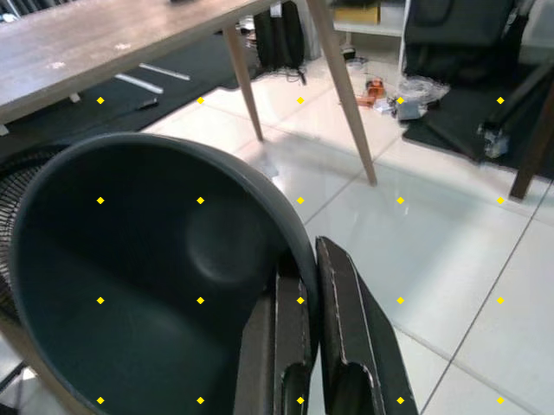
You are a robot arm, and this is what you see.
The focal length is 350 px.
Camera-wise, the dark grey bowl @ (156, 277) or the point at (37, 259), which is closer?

point at (37, 259)

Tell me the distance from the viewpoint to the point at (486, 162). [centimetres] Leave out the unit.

120.6

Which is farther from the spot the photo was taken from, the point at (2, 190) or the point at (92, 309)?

point at (2, 190)

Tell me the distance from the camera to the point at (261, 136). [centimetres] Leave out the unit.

154.6

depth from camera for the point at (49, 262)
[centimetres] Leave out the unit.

11.1

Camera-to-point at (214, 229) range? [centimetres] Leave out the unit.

13.6

